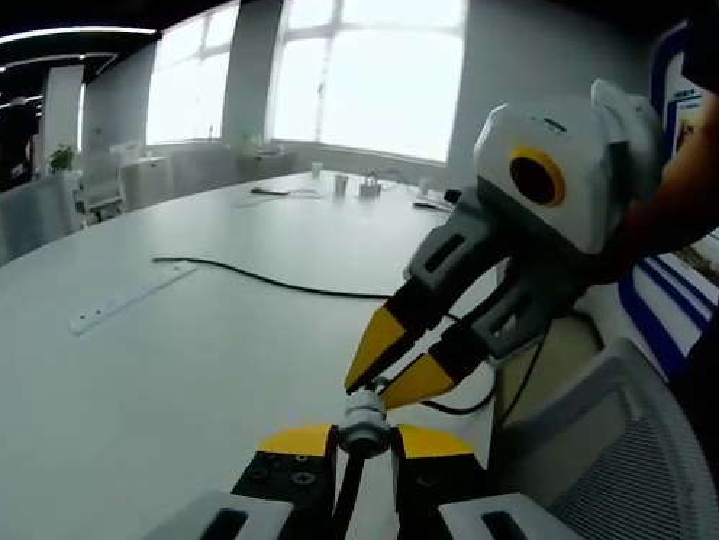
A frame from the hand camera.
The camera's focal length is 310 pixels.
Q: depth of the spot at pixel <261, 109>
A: 2.801 m
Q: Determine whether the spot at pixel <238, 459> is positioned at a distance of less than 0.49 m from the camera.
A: Yes
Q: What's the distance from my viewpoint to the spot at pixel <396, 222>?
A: 1.060 m
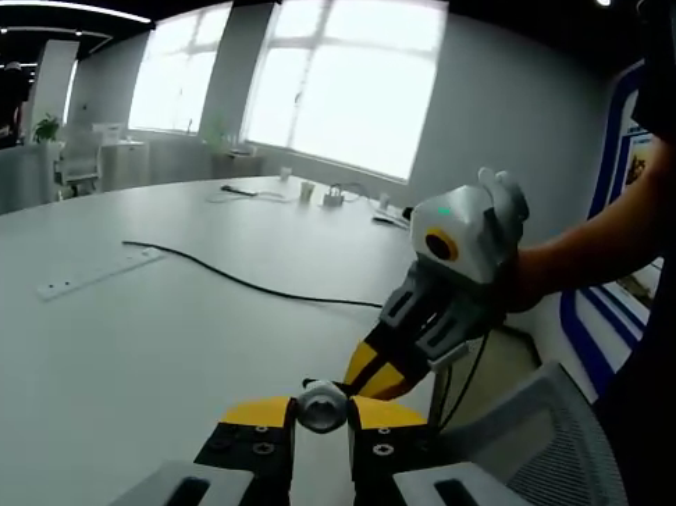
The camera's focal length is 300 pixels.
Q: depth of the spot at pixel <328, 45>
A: 2.380 m
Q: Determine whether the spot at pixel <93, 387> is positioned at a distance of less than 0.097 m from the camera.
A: No
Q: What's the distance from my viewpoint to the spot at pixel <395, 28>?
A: 2.101 m
